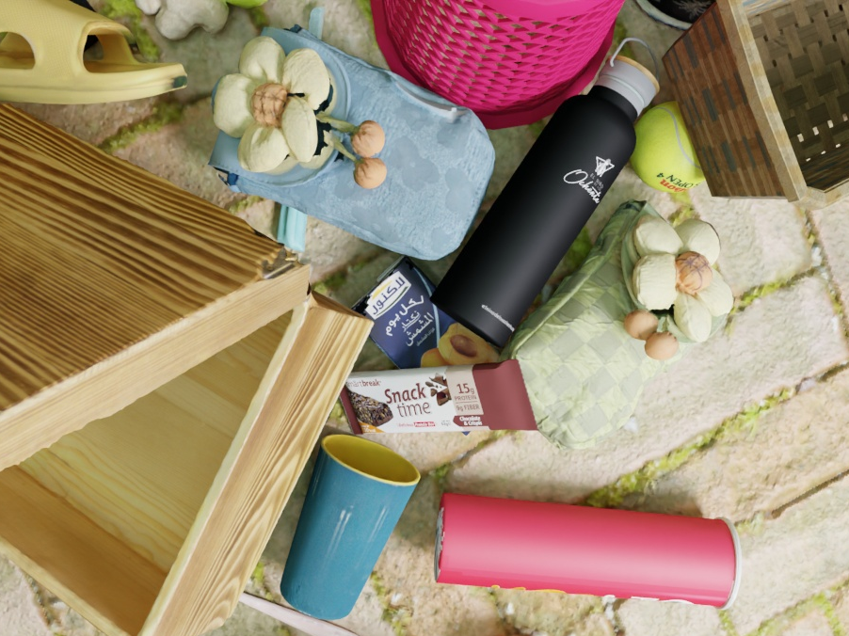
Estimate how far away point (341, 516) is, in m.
0.608
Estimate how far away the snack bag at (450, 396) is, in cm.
62.2
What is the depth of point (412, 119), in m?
0.525
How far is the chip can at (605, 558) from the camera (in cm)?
65.7
